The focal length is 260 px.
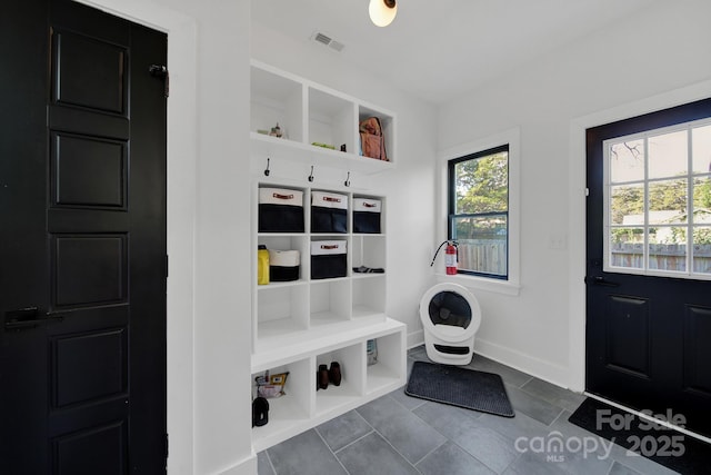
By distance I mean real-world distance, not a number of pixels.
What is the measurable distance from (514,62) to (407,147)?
1.18m

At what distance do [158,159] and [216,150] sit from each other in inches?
9.2

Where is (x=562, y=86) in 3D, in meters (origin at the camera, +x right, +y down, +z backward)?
(1.73, -1.26, -2.21)

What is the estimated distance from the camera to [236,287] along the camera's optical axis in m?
1.30

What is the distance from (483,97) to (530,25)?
2.57 feet

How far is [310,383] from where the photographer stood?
5.67 feet

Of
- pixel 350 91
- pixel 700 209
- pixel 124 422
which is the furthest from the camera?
pixel 350 91

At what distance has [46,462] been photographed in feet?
3.25

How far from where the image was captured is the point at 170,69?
3.83 feet

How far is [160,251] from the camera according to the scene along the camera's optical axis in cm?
116

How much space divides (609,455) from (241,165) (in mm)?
2555

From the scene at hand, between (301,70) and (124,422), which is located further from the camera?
(301,70)

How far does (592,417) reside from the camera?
180 centimetres

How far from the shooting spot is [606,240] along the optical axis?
2.00 meters

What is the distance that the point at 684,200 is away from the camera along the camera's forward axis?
1712 mm

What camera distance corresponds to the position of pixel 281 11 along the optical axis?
1.90m

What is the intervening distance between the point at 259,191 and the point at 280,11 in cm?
132

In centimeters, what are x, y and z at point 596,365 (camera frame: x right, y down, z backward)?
(185, 98, -204)

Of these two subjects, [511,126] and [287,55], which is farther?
[511,126]

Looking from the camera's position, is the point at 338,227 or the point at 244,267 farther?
the point at 338,227

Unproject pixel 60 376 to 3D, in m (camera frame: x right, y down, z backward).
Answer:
(-1.12, 0.53, -1.01)

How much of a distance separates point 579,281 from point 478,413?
51.3 inches

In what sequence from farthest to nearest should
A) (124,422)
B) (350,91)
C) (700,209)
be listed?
1. (350,91)
2. (700,209)
3. (124,422)
